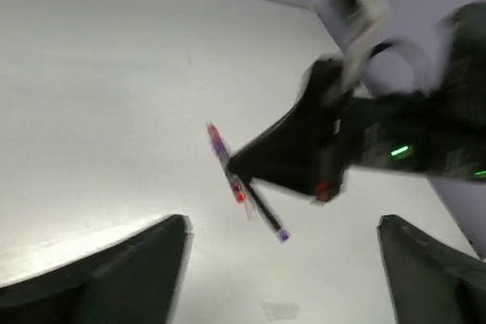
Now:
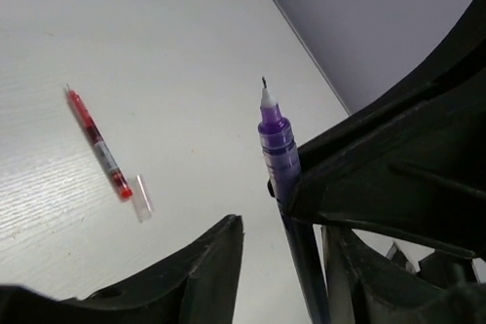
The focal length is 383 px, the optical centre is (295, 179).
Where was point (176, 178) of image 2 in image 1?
[277, 194]
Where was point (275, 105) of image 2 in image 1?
moved
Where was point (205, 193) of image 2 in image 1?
[296, 209]
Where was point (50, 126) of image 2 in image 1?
[198, 144]
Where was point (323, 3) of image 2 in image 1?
[402, 78]
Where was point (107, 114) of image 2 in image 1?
[233, 142]
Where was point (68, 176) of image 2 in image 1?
[206, 178]
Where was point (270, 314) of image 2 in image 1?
[341, 315]
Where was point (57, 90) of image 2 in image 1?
[204, 122]
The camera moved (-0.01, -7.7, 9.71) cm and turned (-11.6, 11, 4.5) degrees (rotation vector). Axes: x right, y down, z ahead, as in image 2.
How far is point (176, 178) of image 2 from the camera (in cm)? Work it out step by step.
Match in image 1: (277, 194)
Lens distortion: small
Without the rotation = (277, 194) rotated by (11.6, -11, -4.5) degrees = (199, 119)
Disparity in y = 119 - 178 = -59 px
Pixels from centre = 119 - 179 = -60 px
Depth = (focal length × move down - pixels from centre × move ahead) / disparity = (383 × (-7.7) - (-60) × 9.71) / (-59) = (-2949.1 - (-582.6)) / (-59) = -2366.5 / (-59) = 40.1 cm
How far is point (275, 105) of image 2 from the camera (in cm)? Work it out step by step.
Match in image 1: it moved, so can't triangulate
Depth ≈ 10.3 cm
